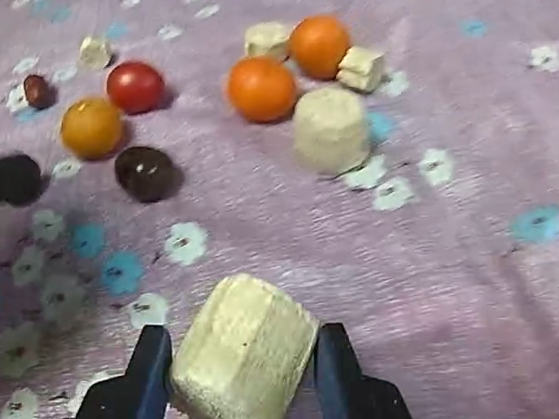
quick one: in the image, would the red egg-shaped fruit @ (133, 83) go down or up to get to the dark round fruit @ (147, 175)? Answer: down
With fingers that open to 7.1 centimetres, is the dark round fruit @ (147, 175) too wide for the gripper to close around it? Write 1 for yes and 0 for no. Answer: 0
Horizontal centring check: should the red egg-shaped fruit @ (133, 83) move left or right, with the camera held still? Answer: right
